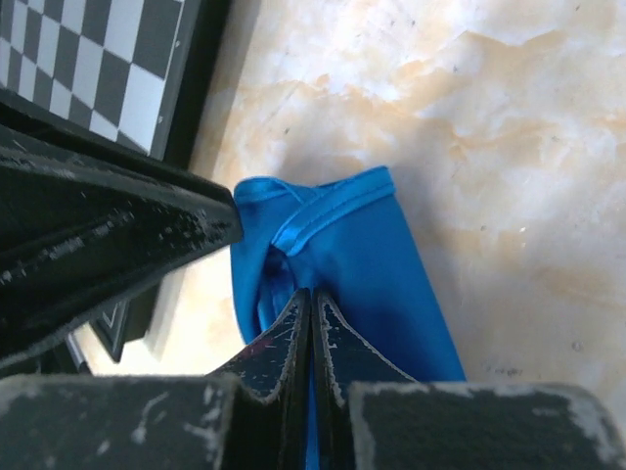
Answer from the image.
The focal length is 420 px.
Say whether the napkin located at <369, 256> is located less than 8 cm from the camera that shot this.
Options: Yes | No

No

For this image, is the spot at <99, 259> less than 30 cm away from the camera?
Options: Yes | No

Yes

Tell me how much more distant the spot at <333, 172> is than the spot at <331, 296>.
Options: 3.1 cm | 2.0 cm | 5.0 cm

3.1 cm

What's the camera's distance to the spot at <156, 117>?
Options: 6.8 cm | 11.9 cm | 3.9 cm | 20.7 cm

20.7 cm

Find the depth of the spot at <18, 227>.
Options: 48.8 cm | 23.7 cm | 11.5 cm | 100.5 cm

11.5 cm

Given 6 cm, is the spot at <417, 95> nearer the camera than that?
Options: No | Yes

No

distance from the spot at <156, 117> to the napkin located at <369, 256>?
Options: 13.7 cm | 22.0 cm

13.7 cm

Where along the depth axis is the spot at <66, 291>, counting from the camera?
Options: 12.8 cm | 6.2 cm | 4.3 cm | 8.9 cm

12.8 cm

